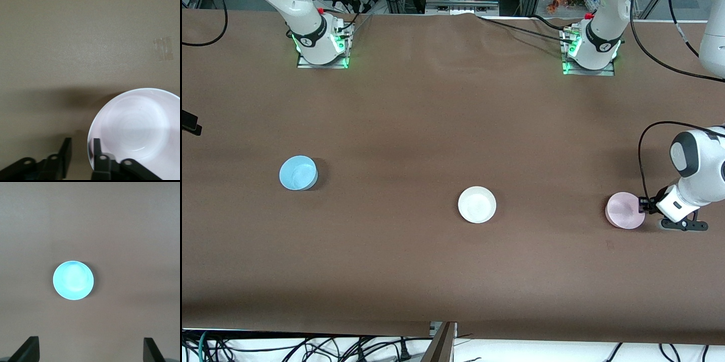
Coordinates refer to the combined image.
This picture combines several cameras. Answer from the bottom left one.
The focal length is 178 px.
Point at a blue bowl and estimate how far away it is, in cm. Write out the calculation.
Location: (73, 280)
Opposite edges: (52, 280), (94, 280)
Span in pixels = 94 - 52 = 42 px
Actual span ≈ 12.5 cm
Distance = focal length * actual span / span in pixels = 178 * 12.5 / 42 = 53.0 cm
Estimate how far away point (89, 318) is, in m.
0.60
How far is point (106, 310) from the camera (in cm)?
59.8
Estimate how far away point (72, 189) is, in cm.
50.4
